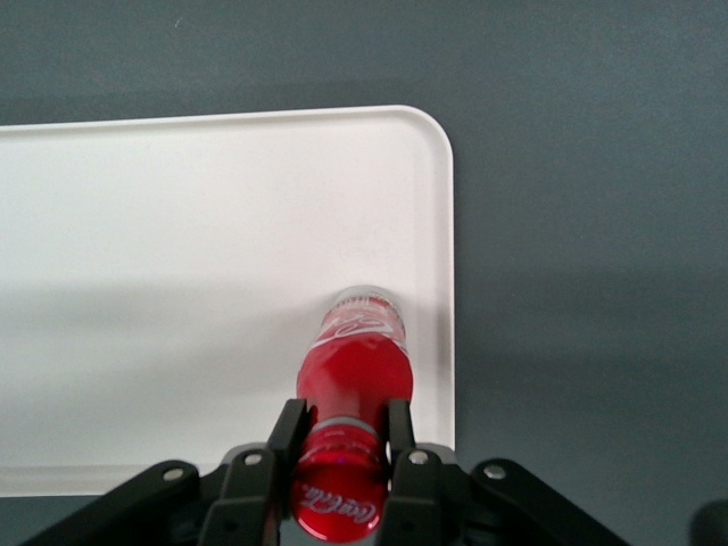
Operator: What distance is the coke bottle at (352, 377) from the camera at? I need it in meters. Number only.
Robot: 0.16
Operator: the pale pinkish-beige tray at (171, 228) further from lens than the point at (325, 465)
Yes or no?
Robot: yes
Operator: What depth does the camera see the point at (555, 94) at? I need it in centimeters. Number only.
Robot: 28
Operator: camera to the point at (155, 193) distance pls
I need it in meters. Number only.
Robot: 0.29
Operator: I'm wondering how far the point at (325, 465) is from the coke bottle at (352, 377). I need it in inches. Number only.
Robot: 2
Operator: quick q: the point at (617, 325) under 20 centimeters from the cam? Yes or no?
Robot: no
